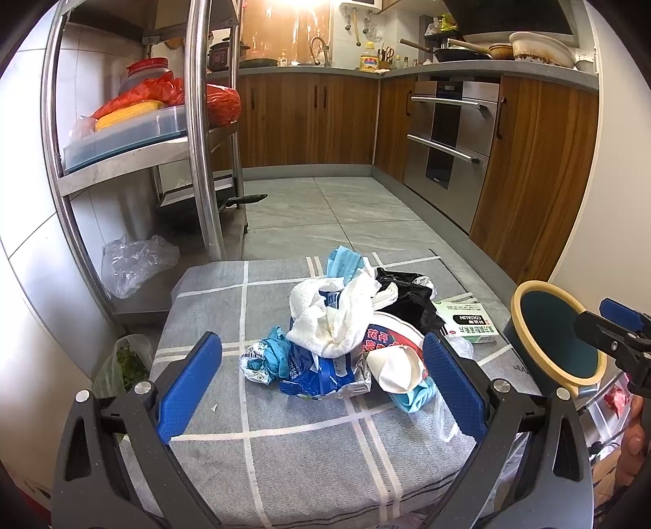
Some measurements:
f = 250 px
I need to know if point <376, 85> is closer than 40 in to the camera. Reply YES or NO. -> NO
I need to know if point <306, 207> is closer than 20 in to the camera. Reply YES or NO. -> NO
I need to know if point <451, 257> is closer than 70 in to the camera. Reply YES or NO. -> YES
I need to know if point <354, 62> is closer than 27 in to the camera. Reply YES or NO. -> NO
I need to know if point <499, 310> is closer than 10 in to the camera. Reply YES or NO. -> NO
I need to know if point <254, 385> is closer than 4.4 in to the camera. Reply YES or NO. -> NO
